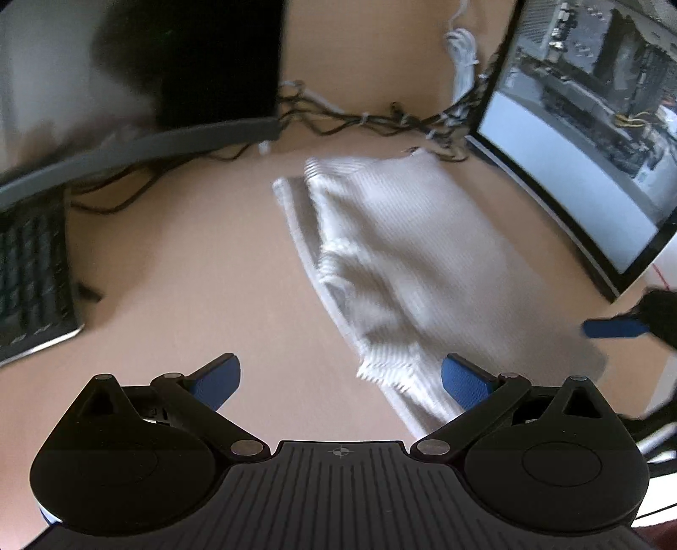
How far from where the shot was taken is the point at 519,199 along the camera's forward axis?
1.330 feet

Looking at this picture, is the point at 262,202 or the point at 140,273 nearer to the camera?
the point at 140,273

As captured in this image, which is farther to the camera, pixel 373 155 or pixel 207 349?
pixel 373 155

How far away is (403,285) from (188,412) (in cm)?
17.1

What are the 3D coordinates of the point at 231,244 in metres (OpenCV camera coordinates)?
(-0.098, -0.028, 0.262)

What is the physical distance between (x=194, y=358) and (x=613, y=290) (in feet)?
1.471

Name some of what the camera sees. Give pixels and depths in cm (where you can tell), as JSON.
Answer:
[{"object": "desk", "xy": [191, 275], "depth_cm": 23.5}, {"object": "black keyboard", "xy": [30, 275]}, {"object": "lit monitor", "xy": [571, 177], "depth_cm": 31.8}]

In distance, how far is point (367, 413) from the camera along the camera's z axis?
0.630 ft

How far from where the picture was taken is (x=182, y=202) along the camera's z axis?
0.285 metres

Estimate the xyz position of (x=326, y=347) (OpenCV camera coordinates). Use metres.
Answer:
(-0.012, 0.050, 0.218)

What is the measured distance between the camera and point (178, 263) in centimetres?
23.9

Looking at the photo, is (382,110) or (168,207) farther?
(382,110)

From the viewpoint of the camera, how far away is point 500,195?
1.314 ft

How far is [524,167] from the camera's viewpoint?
1.272 ft

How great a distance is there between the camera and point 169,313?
211mm

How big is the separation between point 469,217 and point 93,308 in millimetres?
335

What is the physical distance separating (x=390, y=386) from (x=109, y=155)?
260 mm

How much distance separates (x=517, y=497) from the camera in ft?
0.126
